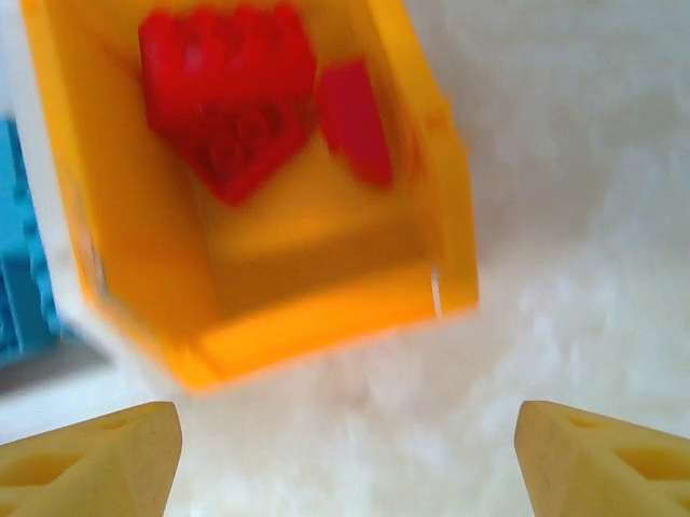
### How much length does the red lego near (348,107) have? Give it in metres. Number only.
0.05

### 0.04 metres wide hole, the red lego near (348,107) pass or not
yes

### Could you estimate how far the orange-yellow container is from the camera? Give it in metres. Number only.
0.21

